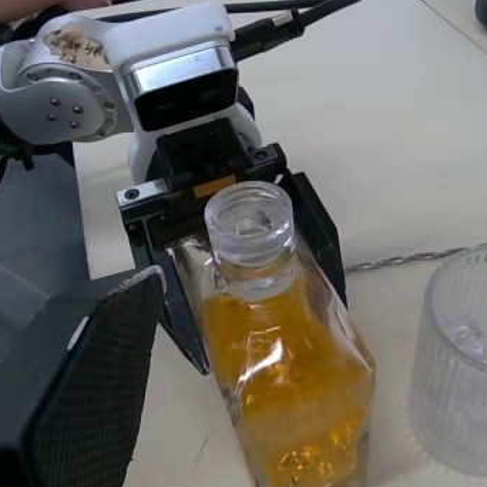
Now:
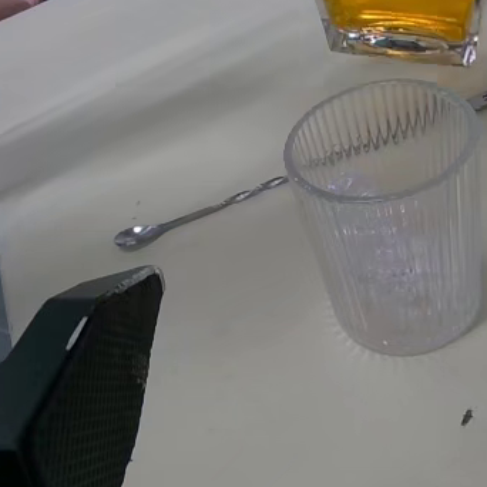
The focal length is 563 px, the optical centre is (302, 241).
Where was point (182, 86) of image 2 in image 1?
[280, 136]
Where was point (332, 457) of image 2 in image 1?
out of view
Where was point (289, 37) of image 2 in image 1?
[387, 113]
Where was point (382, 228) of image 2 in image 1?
out of view
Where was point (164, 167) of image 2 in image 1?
hidden
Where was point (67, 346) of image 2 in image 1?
on the gripper
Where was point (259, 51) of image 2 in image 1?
[357, 120]
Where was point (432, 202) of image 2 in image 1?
out of view
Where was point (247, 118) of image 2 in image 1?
[339, 190]
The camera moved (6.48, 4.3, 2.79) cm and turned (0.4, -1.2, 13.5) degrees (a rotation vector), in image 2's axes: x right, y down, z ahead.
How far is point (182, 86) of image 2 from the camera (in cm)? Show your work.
In image 1: (280, 136)
Lens distortion: small
With the camera's turn undone = (280, 136) rotated by (-0.4, 1.2, -13.5) degrees = (268, 147)
Shift in x = 268 - 182 = 86 px
Pixels from centre = 268 - 302 = -34 px
Depth = (focal length * move right - pixels from centre * move ahead) / shift = (563 * 6.48 - (-34) * 2.79) / 86 = (3648.24 - (-94.86)) / 86 = 3743.1 / 86 = 43.5 cm
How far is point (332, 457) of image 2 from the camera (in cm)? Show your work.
In image 1: out of view, so can't triangulate
Depth ≈ 21.6 cm
